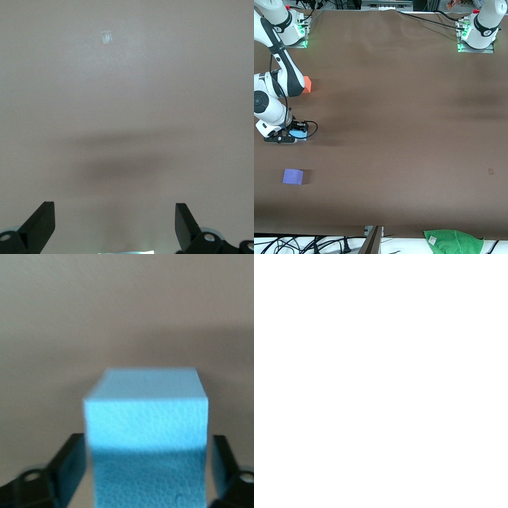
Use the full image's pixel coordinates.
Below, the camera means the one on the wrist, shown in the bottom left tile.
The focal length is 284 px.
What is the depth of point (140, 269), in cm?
18.7
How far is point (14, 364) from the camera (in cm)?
19.5
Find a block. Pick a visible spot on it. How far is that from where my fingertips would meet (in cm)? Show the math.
Where the fingertips would meet: at (150, 446), depth ≈ 16.4 cm
Block: at (146, 453), depth ≈ 13.6 cm
Ahead = object depth - fingertip depth = 13.6 - 16.4 = -2.8 cm
Right of the fingertips ≈ 0.0 cm
Down from the fingertips ≈ -0.7 cm
Total distance = sqrt(ahead^2 + right^2 + down^2) = sqrt((-2.8)^2 + 0.0^2 + (-0.7)^2) = 2.9 cm
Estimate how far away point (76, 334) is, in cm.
19.3
